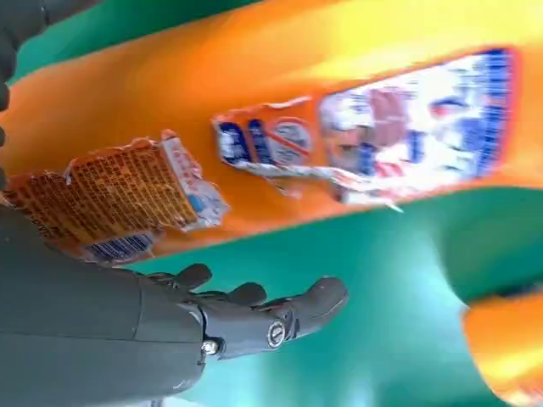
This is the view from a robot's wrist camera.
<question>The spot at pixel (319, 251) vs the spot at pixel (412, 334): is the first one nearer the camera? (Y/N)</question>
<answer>Y</answer>
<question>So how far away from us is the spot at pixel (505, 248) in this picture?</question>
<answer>Roughly 25.0 cm</answer>
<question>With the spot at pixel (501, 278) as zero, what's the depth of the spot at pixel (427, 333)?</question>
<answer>Roughly 7.6 cm</answer>
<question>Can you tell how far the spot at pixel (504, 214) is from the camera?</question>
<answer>Roughly 22.5 cm</answer>
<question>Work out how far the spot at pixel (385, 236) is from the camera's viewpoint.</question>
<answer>Roughly 24.0 cm</answer>
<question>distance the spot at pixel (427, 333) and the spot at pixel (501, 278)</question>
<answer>Roughly 10.5 cm</answer>
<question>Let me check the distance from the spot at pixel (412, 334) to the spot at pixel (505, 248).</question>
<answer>Roughly 14.4 cm</answer>
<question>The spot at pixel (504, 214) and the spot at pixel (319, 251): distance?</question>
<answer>Roughly 11.3 cm</answer>
